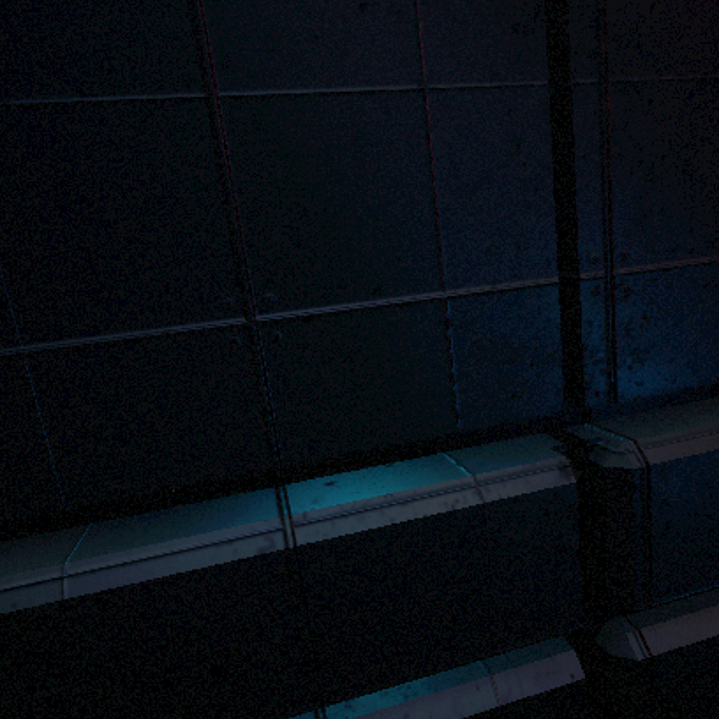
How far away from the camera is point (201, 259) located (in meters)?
2.06

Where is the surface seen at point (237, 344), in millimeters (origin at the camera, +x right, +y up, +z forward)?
(-441, 49, 2113)

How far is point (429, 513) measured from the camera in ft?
6.95

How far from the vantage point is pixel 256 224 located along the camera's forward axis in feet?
6.82

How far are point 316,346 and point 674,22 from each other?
195 cm

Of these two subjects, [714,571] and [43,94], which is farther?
[714,571]

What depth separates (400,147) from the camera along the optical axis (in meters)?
2.14

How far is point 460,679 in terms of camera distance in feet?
7.76

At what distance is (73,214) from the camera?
197cm

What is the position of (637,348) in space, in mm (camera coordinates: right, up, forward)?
(1246, 50, 2447)

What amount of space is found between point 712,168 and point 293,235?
184cm

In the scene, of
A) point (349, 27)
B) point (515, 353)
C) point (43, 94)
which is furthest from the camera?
point (515, 353)

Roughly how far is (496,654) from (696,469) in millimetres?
1196

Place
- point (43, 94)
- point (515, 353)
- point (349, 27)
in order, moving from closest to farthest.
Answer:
point (43, 94)
point (349, 27)
point (515, 353)

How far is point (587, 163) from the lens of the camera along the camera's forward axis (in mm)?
2295

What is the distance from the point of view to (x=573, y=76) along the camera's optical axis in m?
2.24

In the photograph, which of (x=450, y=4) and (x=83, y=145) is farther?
(x=450, y=4)

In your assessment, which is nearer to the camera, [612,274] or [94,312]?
[94,312]

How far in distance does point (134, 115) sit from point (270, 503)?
144 centimetres

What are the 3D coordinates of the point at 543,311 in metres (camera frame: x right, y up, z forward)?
(0.78, 0.20, 2.34)

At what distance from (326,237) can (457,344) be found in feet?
2.17

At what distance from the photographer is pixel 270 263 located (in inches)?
82.7

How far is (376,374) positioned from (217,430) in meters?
0.64
